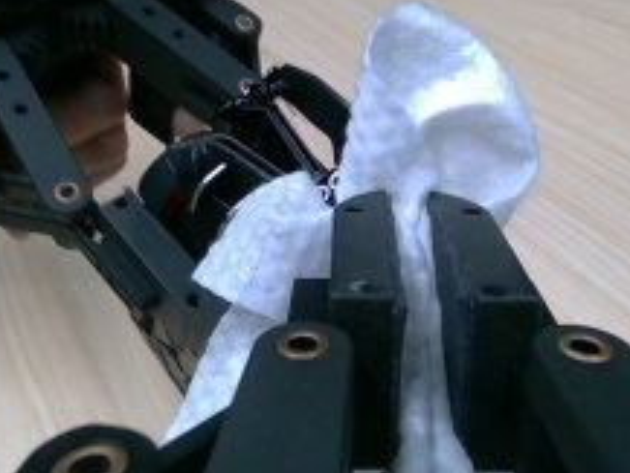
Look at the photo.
Q1. the camera and pixel column 616, row 15 less than 0.9 metres apart? Reply YES or NO.
A1. YES

Q2. I wonder if the car at column 222, row 178 is further away from the camera than pixel column 538, row 117. Reply YES or NO.
A2. NO

Q3. Along the viewing direction, how far away is the crumpled white wipe at column 445, row 111 in m?
A3. Around 0.132 metres

Q4. pixel column 309, row 361 or pixel column 413, row 71 nearer to camera
A4. Pixel column 309, row 361

Q5. How far is pixel column 413, row 465 from me, looking through this camera in m?
A5. Around 0.080 metres

Q6. What is the distance between the camera and pixel column 410, row 271 in m?
A6. Around 0.097 metres

